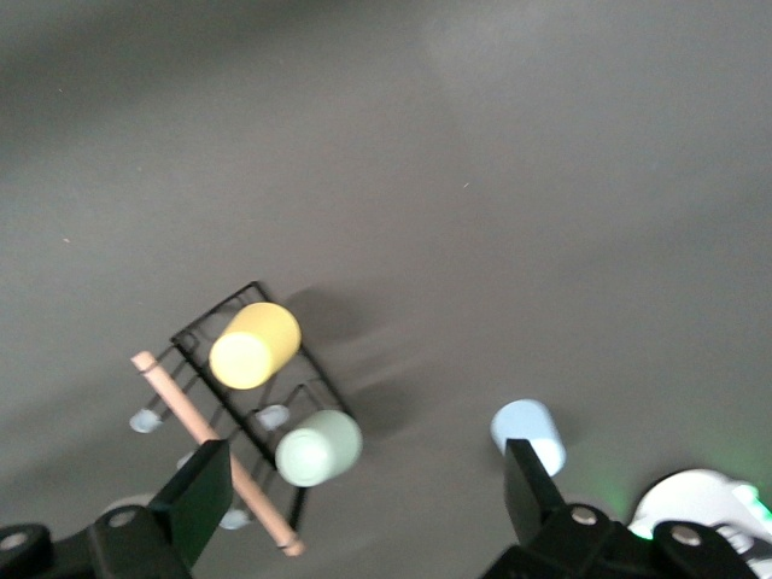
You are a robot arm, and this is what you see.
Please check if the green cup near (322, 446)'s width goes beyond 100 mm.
Nope.

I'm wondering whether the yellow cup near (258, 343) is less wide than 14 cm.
Yep.

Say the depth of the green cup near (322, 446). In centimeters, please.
Close to 46.2 cm.

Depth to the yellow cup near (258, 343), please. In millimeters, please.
It's roughly 437 mm from the lens.

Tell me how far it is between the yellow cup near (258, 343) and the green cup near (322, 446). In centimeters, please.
It comes to 12.2 cm.

